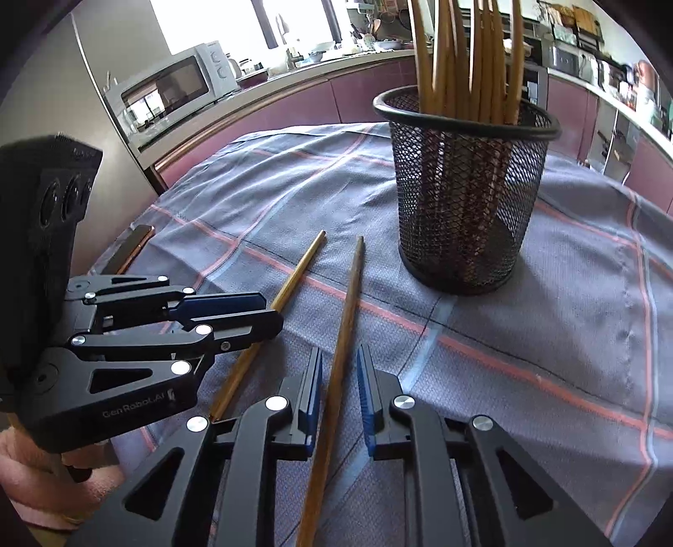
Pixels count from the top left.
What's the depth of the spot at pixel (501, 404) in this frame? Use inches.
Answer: 3.7 in
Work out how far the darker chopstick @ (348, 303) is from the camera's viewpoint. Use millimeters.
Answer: 150 mm
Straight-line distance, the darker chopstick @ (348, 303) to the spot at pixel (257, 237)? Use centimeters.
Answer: 10.6 cm
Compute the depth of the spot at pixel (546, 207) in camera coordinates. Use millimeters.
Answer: 155 mm
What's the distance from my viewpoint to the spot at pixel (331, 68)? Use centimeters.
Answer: 72.0 cm
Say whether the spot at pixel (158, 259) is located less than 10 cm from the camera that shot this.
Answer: no
